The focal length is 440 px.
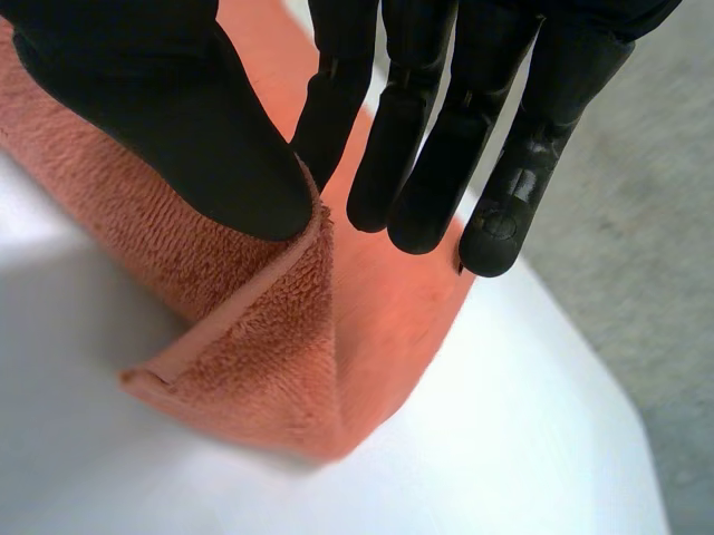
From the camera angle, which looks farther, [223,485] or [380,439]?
[380,439]

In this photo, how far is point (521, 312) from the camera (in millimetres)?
460

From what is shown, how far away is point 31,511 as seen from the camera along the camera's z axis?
0.351 ft

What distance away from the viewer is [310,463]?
0.565 ft

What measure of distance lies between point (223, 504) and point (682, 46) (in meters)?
0.601

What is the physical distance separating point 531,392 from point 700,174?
34.6 centimetres

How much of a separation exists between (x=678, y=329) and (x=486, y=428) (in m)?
0.414

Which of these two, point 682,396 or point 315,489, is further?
point 682,396

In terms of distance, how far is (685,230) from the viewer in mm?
512

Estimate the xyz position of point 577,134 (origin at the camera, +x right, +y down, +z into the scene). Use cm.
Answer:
(27.4, -15.9, 53.4)

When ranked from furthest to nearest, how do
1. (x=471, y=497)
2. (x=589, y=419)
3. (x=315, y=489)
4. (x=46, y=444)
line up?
1. (x=589, y=419)
2. (x=471, y=497)
3. (x=315, y=489)
4. (x=46, y=444)

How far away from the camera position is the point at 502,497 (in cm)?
25.7

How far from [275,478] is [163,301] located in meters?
0.076

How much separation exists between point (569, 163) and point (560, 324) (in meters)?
0.203

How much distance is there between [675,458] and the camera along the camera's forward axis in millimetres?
590

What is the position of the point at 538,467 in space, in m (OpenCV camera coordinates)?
(0.130, 0.144, 0.307)

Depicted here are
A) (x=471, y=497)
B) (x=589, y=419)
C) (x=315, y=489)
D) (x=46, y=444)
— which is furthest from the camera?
(x=589, y=419)

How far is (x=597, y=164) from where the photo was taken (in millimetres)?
533

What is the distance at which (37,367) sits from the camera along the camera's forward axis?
123 mm

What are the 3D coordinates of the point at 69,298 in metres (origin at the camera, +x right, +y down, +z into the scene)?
(-0.089, 0.011, 0.138)

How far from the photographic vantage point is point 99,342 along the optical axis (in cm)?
13.7

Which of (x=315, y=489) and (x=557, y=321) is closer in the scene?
(x=315, y=489)

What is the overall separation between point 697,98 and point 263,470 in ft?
1.892
